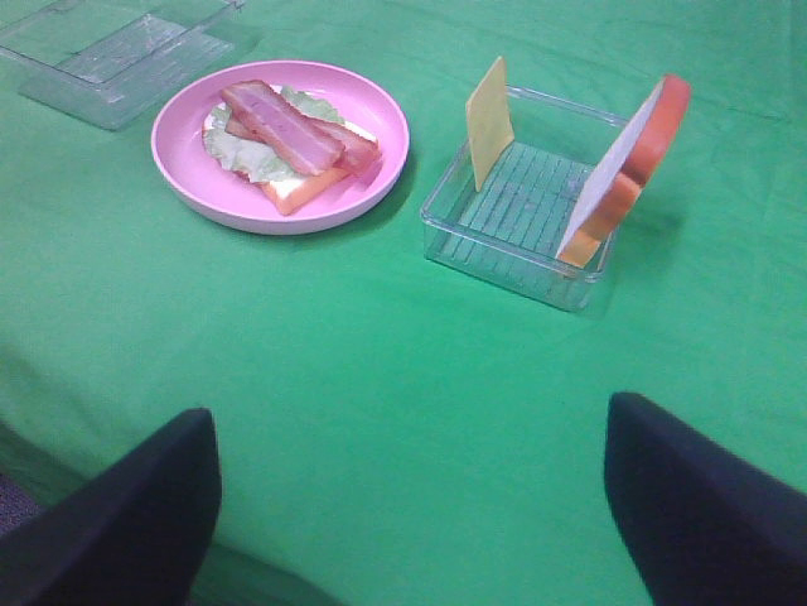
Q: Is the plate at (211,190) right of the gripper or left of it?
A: left
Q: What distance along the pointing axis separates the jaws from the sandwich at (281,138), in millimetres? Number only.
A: 403
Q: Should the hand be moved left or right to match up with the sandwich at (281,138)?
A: left
